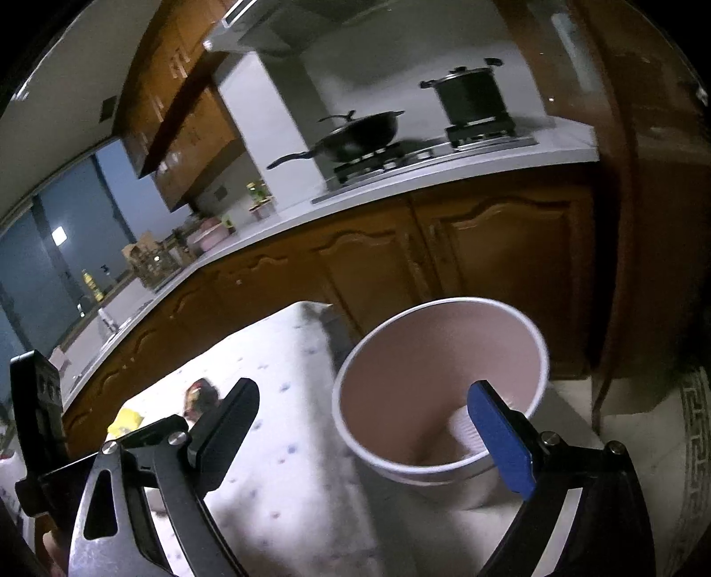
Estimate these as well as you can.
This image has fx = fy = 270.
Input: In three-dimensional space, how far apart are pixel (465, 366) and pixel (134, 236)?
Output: 237.3 centimeters.
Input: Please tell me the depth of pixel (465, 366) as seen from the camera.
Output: 34.2 centimeters.
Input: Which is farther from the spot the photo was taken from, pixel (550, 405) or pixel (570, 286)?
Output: Pixel (570, 286).
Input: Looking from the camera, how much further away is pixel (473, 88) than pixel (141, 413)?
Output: 7.9 centimeters.
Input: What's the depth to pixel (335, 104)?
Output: 102.0 centimeters.
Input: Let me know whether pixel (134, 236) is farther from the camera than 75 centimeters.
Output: Yes.
